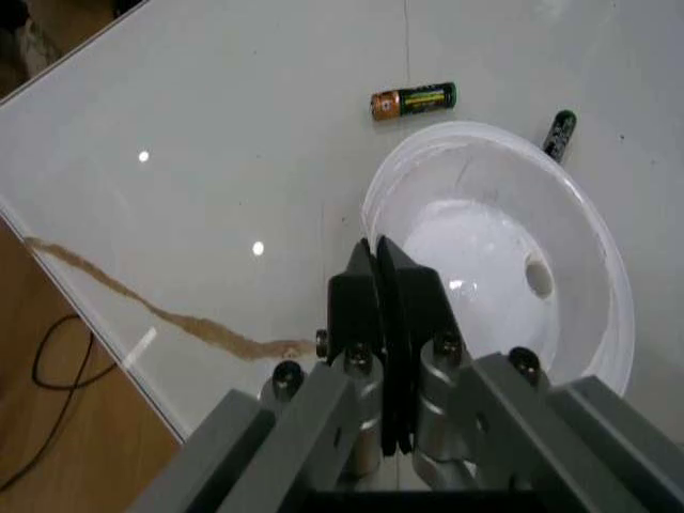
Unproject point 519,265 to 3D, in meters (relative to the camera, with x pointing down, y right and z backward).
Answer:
(0.001, 0.076, -0.143)

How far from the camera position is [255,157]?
169 mm

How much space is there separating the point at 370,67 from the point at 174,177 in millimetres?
112

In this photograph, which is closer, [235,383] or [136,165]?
[235,383]

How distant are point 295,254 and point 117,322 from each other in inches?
2.93

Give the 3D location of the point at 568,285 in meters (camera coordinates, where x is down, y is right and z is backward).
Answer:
(0.008, 0.096, -0.141)

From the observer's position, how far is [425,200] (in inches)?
6.15

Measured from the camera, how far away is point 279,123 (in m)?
0.178

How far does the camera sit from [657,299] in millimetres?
135

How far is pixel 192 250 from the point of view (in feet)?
0.493

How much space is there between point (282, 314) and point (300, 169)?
0.185 ft

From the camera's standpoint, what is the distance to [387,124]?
0.175 meters

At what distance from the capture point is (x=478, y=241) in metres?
0.148

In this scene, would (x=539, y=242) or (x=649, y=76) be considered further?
(x=649, y=76)

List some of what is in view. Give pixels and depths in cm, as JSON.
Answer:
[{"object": "white lid", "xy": [501, 251], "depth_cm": 14.5}]

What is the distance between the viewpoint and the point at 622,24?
20.3cm

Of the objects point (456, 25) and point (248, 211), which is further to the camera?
point (456, 25)

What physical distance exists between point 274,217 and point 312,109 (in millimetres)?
54
